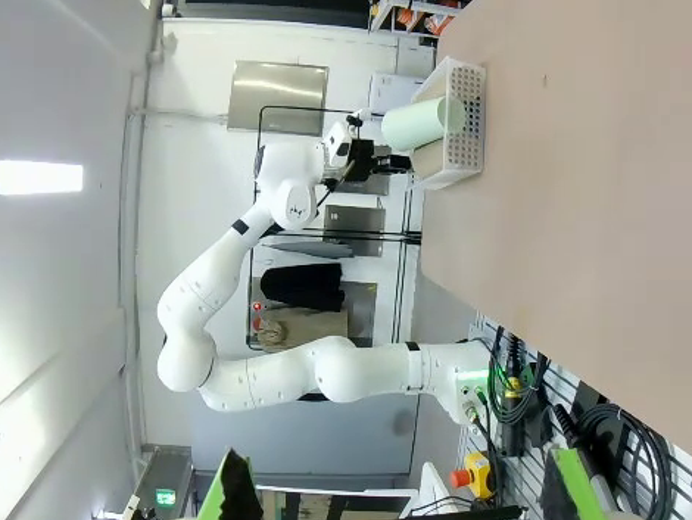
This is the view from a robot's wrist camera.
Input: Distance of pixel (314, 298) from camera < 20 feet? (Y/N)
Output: Y
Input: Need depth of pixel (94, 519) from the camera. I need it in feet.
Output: 11.3 feet
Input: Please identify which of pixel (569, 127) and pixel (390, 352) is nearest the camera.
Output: pixel (569, 127)
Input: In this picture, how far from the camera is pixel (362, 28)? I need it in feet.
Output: 14.1 feet
